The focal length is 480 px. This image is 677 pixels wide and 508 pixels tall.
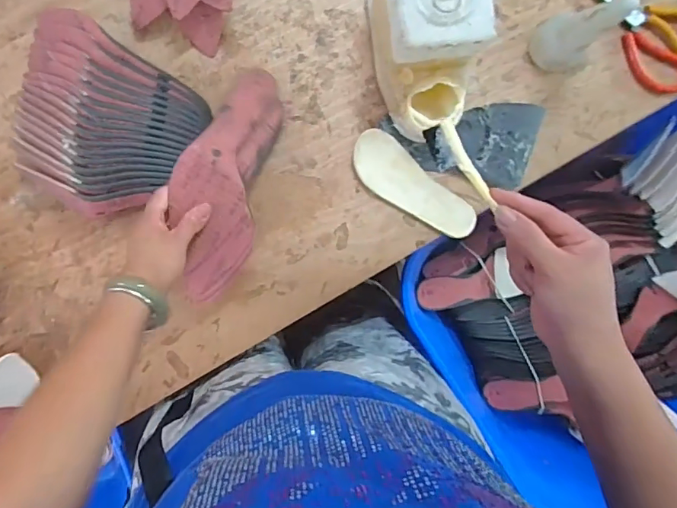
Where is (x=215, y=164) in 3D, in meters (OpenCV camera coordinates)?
(-0.139, -0.102, 0.507)

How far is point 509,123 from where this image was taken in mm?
601

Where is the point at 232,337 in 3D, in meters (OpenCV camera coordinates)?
(-0.144, 0.106, 0.632)

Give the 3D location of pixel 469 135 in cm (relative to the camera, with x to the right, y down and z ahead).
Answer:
(16.3, -15.7, 62.3)

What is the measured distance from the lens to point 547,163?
662mm

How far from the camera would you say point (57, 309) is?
1.946ft

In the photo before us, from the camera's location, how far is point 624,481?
38.7cm

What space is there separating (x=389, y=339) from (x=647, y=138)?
1.651ft

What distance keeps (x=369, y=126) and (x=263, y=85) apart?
0.487 feet

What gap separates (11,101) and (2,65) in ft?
0.158

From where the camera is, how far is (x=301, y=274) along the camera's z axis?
63.3 centimetres

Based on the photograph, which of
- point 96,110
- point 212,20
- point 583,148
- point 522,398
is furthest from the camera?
point 522,398

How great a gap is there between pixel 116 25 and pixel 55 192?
233 millimetres

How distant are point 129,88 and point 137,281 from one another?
23.7cm

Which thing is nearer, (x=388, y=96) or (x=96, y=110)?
(x=96, y=110)

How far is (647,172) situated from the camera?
0.790m

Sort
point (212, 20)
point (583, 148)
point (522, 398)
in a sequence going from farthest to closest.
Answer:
point (522, 398)
point (583, 148)
point (212, 20)

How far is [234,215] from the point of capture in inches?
20.72

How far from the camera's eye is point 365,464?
298 millimetres

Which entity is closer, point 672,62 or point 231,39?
point 231,39

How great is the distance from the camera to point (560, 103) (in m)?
0.652

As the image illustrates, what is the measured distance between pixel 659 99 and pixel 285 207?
52.1cm

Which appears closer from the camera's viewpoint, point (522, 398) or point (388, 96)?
point (388, 96)
